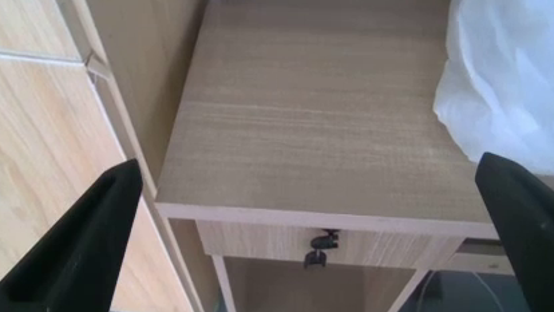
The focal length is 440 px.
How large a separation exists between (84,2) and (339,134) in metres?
0.260

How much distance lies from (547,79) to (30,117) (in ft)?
1.561

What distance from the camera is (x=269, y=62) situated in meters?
0.530

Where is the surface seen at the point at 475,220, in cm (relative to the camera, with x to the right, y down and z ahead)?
(17.9, 5.9, 40.5)

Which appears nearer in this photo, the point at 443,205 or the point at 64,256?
the point at 64,256

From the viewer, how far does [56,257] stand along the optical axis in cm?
9.1

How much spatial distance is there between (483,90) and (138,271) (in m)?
0.589

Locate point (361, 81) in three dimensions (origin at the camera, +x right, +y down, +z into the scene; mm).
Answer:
(95, -83, 515)

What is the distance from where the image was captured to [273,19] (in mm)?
582

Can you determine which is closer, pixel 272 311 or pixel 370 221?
pixel 370 221

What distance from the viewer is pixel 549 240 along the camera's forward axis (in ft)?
0.317

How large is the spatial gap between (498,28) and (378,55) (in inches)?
5.60

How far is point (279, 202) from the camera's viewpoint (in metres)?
0.411

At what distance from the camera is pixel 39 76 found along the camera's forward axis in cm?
38.2

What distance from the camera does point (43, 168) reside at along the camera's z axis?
0.503 m

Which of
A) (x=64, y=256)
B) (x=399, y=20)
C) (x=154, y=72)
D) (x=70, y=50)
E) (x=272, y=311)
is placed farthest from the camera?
(x=272, y=311)

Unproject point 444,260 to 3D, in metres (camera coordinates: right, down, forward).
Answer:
(0.191, 0.120, 0.508)

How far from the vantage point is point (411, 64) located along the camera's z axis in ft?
1.755

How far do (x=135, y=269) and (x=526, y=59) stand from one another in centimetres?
62.8

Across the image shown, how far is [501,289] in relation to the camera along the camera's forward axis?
108.8 centimetres

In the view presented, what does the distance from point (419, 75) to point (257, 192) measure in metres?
0.244

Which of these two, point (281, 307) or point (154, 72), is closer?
point (154, 72)

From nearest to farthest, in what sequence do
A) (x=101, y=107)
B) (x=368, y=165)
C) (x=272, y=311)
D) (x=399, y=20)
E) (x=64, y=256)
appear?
1. (x=64, y=256)
2. (x=101, y=107)
3. (x=368, y=165)
4. (x=399, y=20)
5. (x=272, y=311)
